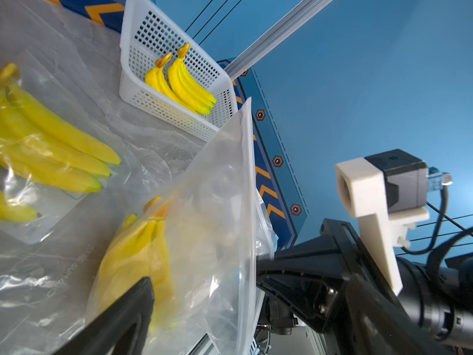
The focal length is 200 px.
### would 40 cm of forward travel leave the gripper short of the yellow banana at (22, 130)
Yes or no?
no

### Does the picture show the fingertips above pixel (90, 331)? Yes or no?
yes

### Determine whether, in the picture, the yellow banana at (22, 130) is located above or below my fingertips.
above

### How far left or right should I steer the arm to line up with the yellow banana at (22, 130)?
322 mm to the left

